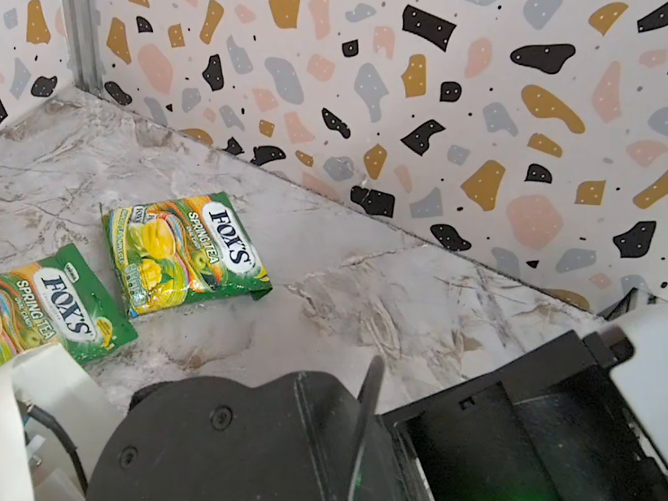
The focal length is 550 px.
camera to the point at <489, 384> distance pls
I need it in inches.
Approximately 7.1 in

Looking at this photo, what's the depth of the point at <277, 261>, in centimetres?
Approximately 57.9 cm

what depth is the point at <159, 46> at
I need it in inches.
Approximately 28.6 in

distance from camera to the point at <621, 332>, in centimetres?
Approximately 16.8 cm

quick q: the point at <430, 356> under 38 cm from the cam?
No

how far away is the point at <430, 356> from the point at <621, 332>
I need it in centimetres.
Approximately 37.9 cm

